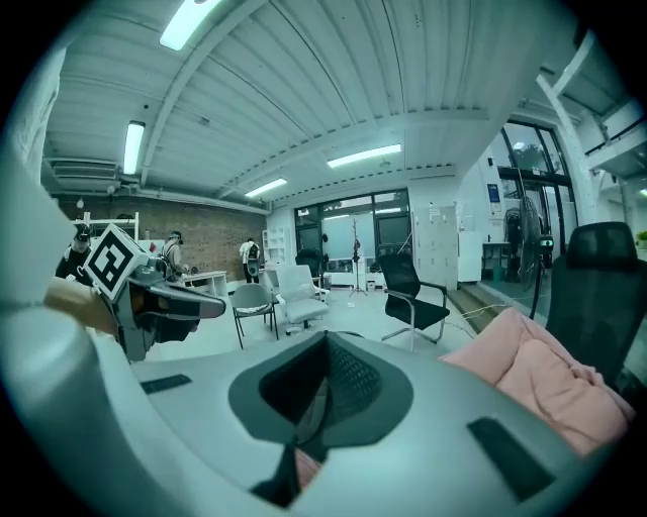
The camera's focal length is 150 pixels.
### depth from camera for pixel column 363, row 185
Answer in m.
3.80 meters

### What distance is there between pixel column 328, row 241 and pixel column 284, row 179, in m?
2.40 meters

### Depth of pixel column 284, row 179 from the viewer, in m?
2.86 meters

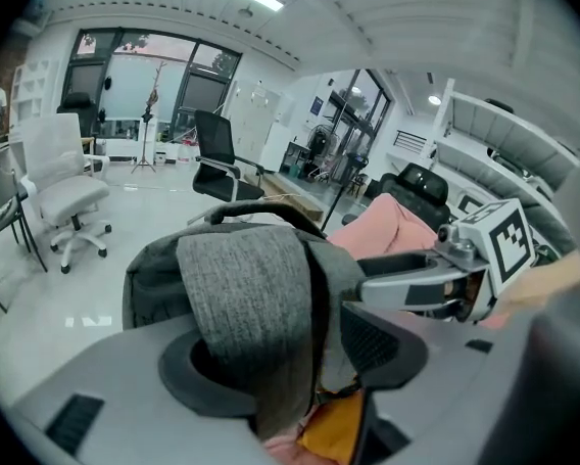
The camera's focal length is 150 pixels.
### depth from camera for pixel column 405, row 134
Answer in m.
5.33 meters

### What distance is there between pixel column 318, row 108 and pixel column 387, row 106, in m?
4.32 meters

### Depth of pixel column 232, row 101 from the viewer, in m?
2.20 meters

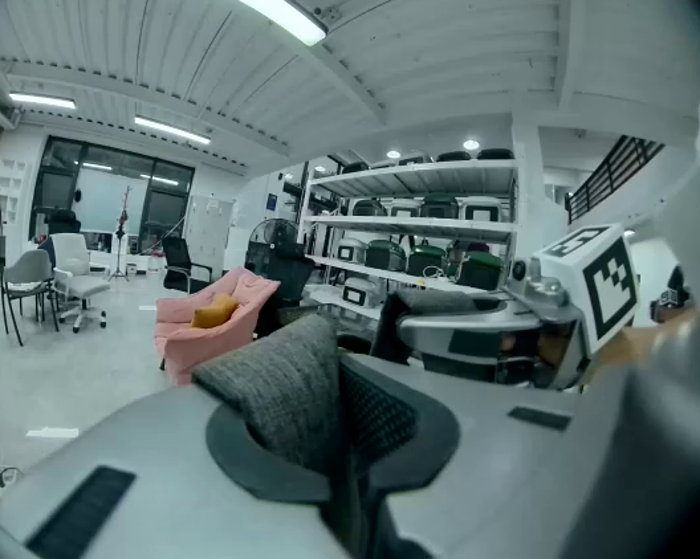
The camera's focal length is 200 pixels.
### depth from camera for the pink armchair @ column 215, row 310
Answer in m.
1.04 meters

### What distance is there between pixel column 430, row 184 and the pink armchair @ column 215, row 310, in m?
2.01 meters

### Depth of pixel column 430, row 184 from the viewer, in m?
1.71 meters

